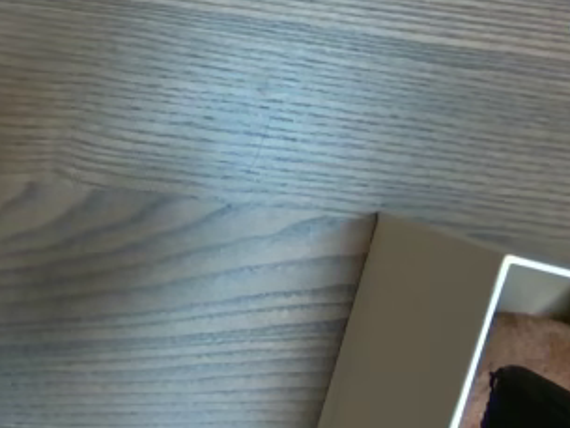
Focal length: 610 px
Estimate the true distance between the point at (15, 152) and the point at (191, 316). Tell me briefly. 116 mm
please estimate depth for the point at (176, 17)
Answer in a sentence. The point at (176, 17) sits about 278 mm away.
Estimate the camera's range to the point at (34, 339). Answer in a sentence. Its depth is about 282 mm.
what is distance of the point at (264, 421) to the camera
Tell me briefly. Looks like 317 mm.
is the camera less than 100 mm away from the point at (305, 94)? No.
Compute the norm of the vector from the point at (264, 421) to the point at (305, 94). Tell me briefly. About 166 mm apart.
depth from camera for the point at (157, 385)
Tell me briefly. Maybe 301 mm.
